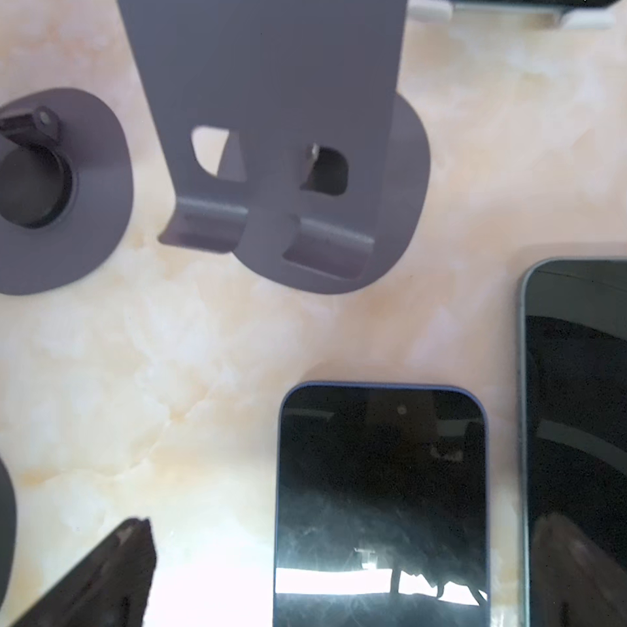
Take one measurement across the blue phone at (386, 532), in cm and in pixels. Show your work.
Physical size ~ 7.2 cm
Endpoints: (274, 532), (488, 532)
Size in pixels = 488 - 274 = 214 px
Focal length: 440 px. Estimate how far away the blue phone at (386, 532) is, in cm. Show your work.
Distance from the camera = focal length * physical size / size in pixels = 440 * 7.2 / 214 = 14.8 cm
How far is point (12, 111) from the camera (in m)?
0.19
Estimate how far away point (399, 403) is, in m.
0.15
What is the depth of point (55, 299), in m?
0.18
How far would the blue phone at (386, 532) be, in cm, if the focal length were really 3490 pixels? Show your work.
Distance from the camera = focal length * physical size / size in pixels = 3490 * 7.2 / 214 = 117.4 cm
